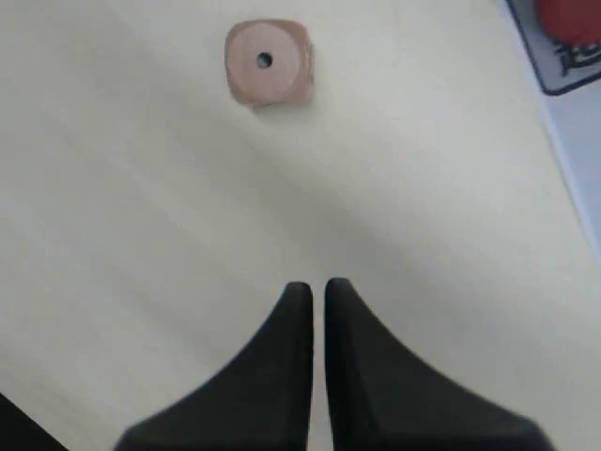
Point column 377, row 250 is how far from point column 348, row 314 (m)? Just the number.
0.106

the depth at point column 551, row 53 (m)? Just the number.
0.178

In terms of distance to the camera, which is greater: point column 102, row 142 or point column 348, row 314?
point column 102, row 142

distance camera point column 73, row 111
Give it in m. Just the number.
0.203

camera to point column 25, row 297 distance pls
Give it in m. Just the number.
0.220

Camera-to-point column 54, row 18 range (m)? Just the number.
0.197

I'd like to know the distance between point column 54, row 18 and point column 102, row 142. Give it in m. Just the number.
0.055

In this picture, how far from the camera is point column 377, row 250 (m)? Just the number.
0.198

